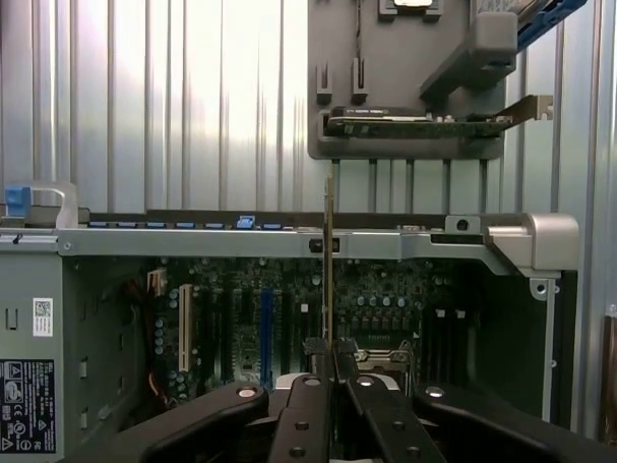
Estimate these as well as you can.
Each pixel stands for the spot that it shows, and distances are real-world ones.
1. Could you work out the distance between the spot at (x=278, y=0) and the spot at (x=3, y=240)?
0.343m
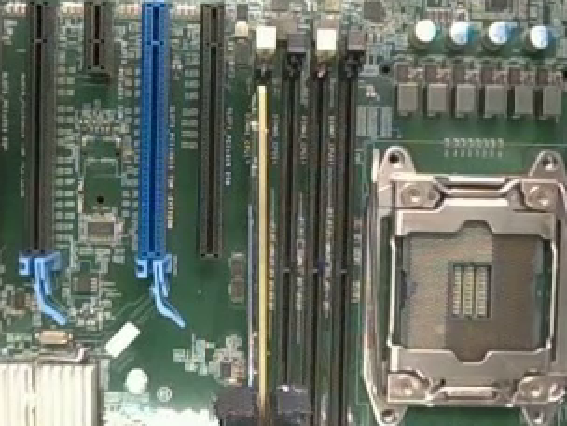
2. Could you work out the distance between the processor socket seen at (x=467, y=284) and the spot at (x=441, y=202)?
0.032m
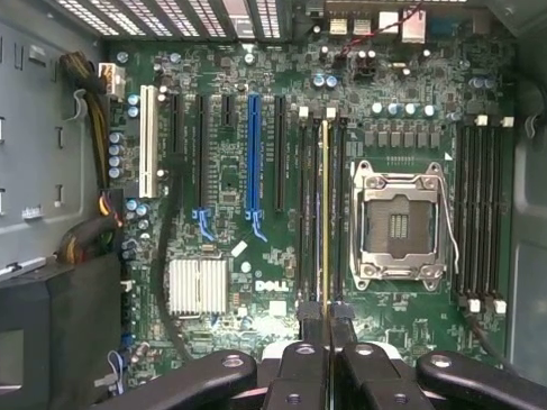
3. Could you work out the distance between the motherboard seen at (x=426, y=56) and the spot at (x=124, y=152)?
0.250m
